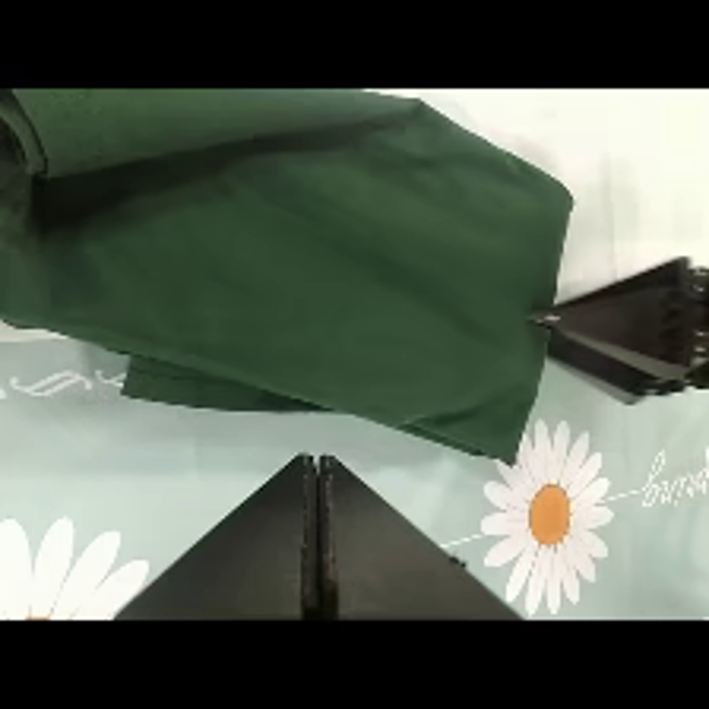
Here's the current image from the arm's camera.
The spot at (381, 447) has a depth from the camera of 16.0 in.
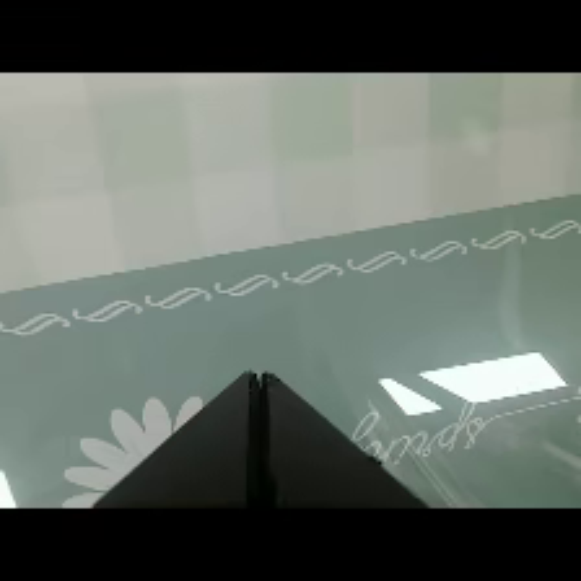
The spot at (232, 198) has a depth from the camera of 11.8 in.
